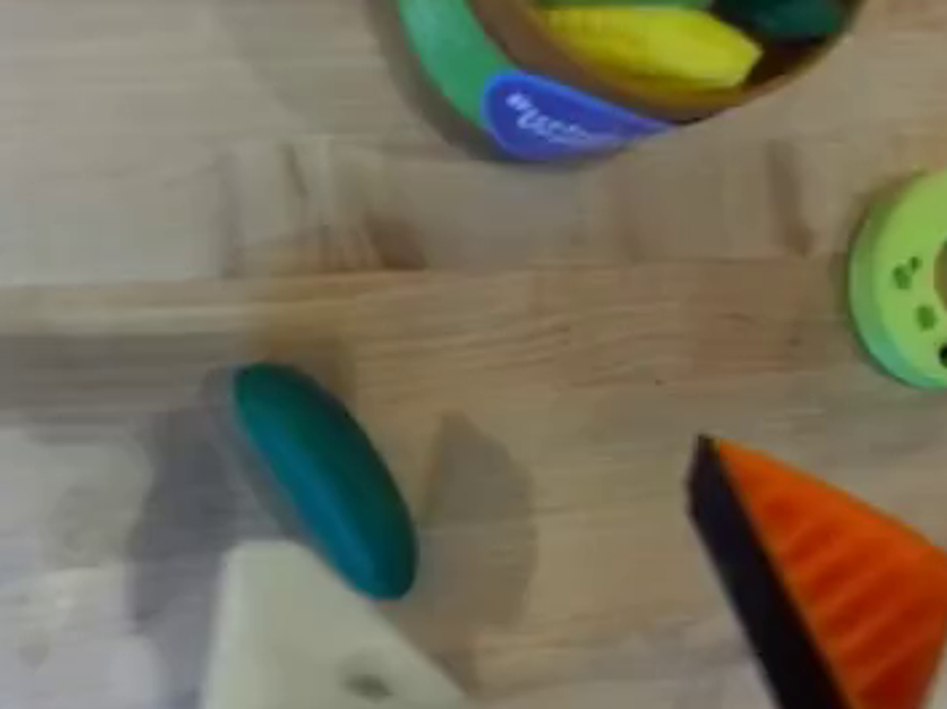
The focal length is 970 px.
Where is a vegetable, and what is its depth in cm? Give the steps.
Pixel: (325, 477)
Endpoints: (261, 366), (407, 590)
Size in pixels = sqrt((407 - 261)^2 + (590 - 366)^2) = 267 px
True size: about 8.8 cm
Distance from the camera = focal length * true size / size in pixels = 970 * 8.8 / 267 = 32.0 cm
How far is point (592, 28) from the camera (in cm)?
27.0
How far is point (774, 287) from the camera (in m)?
0.388
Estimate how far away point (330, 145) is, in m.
0.341
